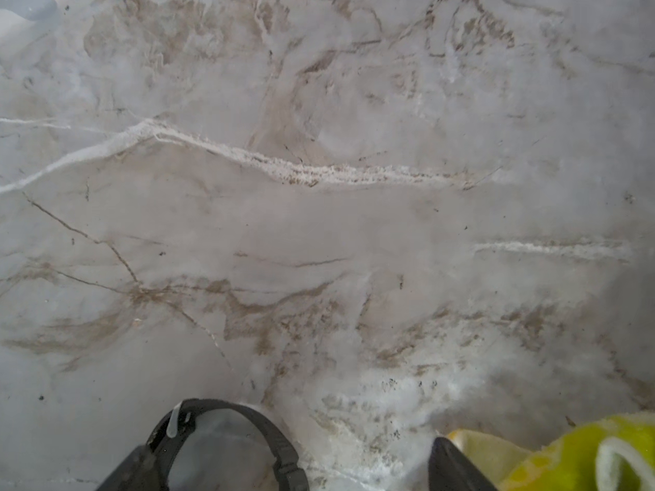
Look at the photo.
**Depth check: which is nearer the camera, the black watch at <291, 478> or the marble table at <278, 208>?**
the black watch

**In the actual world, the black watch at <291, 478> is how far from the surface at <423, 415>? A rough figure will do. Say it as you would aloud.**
seven centimetres

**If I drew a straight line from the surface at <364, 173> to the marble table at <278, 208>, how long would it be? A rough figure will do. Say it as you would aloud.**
five centimetres

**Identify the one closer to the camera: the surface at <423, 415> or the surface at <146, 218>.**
the surface at <423, 415>

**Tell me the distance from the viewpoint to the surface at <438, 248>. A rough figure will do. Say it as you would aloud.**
eighteen centimetres

